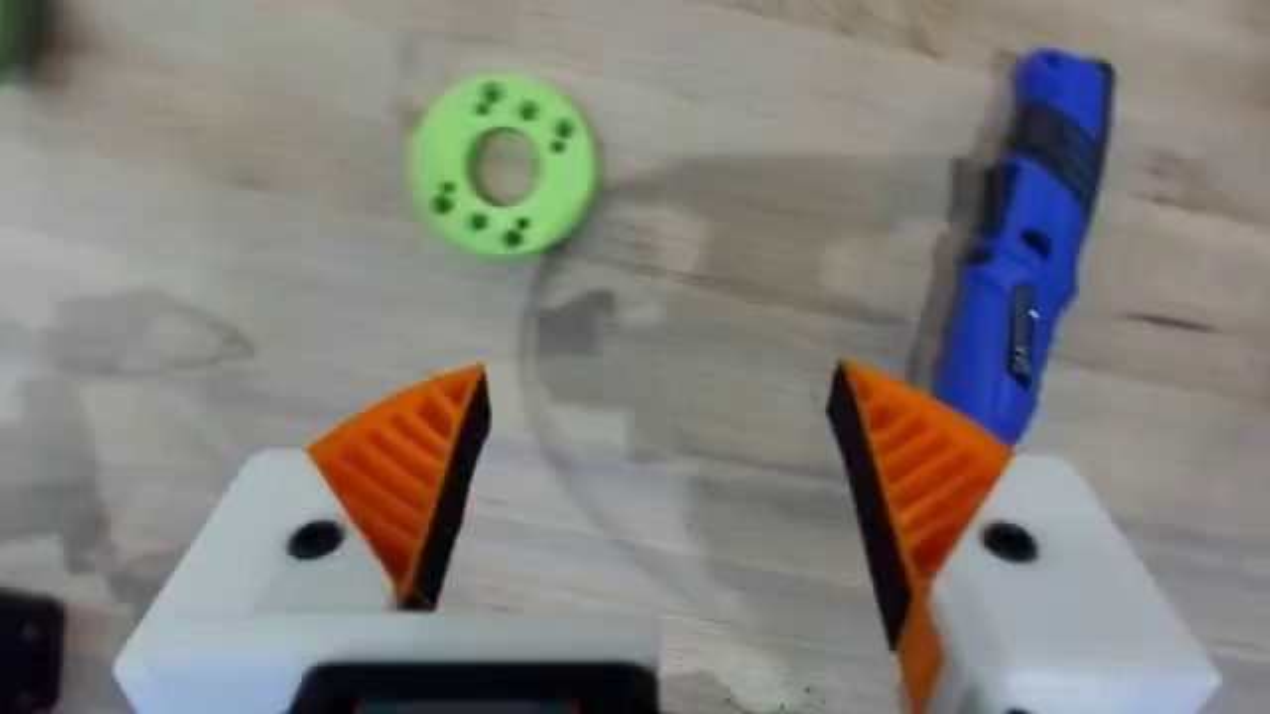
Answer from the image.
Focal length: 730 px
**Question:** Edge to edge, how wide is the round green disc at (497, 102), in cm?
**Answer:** 9.1 cm

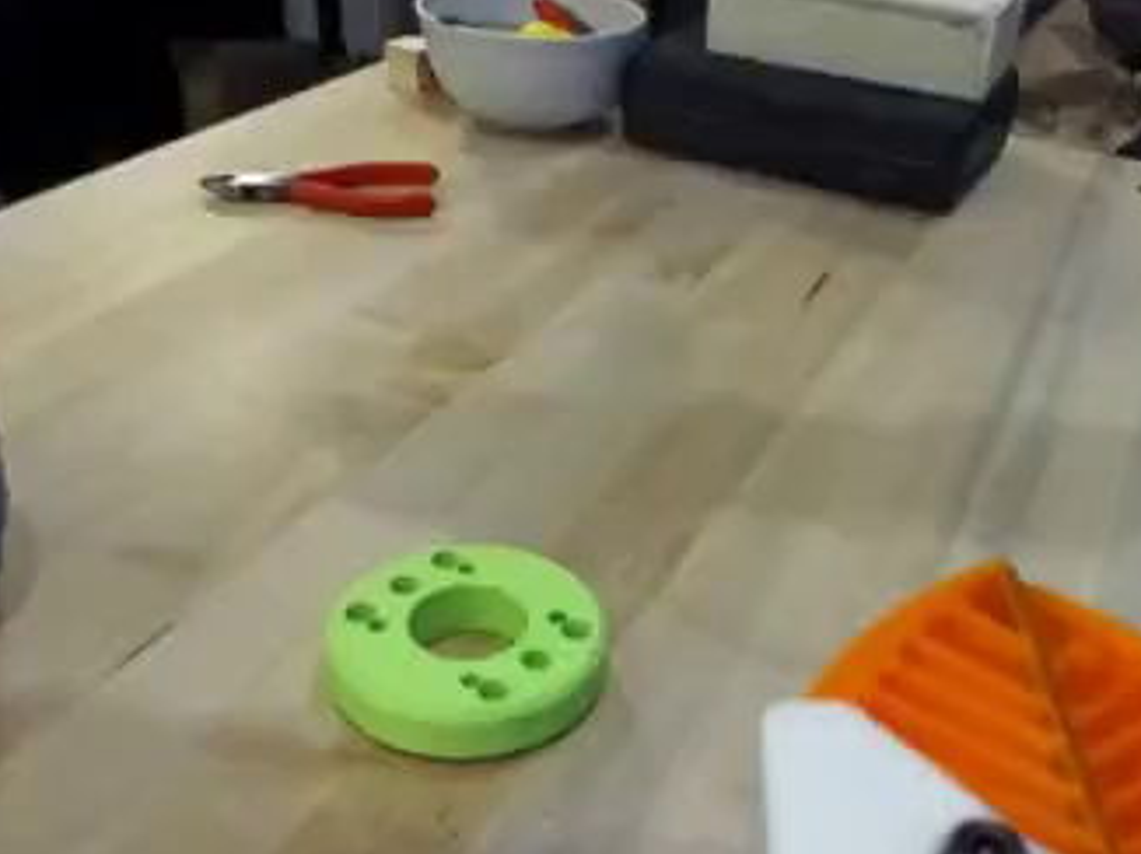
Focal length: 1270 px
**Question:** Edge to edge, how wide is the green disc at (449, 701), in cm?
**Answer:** 8.6 cm

